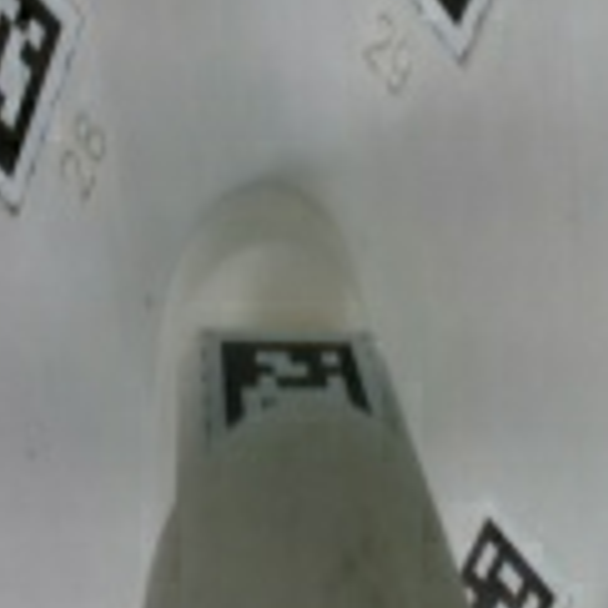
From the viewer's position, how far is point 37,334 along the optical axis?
0.158 meters

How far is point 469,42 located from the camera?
6.19 inches

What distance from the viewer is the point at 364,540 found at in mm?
81

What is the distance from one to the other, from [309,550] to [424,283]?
91 mm

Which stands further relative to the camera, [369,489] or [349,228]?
[349,228]

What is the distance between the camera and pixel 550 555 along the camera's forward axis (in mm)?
179

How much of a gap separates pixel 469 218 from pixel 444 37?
0.84 inches

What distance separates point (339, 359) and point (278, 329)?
0.014 metres

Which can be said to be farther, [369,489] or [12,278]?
[12,278]

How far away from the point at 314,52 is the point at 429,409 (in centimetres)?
5.0

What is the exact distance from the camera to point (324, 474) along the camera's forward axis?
0.287 ft

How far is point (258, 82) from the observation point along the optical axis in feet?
0.506

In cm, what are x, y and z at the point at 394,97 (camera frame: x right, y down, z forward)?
(1.8, -2.3, 15.7)

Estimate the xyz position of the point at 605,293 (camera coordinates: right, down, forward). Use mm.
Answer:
(63, -1, 169)

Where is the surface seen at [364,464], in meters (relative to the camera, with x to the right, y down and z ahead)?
(0.007, 0.010, 0.091)

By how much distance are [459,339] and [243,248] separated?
53mm

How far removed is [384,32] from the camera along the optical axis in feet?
0.509

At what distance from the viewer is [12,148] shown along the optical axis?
151 mm

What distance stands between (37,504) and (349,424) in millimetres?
93

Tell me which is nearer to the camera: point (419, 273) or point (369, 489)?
point (369, 489)

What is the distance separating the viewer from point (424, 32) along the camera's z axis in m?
0.156
